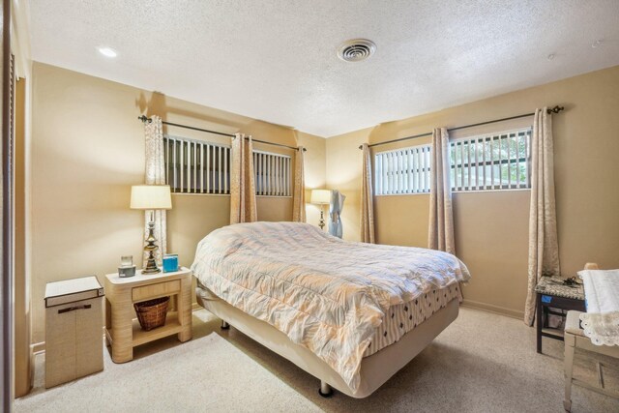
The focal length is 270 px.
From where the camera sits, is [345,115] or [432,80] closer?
[432,80]

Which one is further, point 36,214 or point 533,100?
point 533,100

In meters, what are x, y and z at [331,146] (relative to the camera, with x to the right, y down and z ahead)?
(0.40, -1.10, 4.91)

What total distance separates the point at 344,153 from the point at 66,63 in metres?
3.63

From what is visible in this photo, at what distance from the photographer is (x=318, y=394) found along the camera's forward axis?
5.88ft

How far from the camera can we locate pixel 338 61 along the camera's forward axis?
7.73 feet

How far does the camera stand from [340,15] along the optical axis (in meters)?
1.80

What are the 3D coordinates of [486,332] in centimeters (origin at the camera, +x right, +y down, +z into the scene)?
(175, 125, 266)

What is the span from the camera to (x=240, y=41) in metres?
2.07

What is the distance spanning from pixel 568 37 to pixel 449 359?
265cm

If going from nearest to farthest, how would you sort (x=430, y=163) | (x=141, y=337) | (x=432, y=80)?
(x=141, y=337) → (x=432, y=80) → (x=430, y=163)

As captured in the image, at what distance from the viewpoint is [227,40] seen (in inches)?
81.0

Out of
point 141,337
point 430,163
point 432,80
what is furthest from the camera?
point 430,163

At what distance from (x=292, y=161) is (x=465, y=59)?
2652 millimetres

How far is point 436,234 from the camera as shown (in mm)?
3510

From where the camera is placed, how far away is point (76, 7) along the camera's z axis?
1.73 metres

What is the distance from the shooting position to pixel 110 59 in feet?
7.64

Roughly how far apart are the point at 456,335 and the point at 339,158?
315cm

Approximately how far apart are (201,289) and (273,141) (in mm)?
2335

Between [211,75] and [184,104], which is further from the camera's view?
[184,104]

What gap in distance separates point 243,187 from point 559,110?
3589 millimetres

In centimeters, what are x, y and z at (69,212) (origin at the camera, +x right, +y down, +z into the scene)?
(-221, 5, 247)

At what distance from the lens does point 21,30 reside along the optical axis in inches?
68.1
